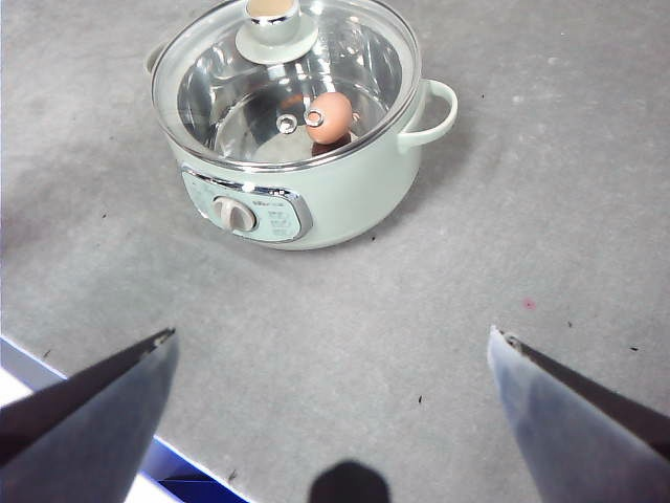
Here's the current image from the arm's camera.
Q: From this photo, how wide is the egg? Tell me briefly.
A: 47 mm, roughly.
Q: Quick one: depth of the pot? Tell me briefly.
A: Approximately 402 mm.
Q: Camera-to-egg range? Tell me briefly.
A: Maybe 427 mm.
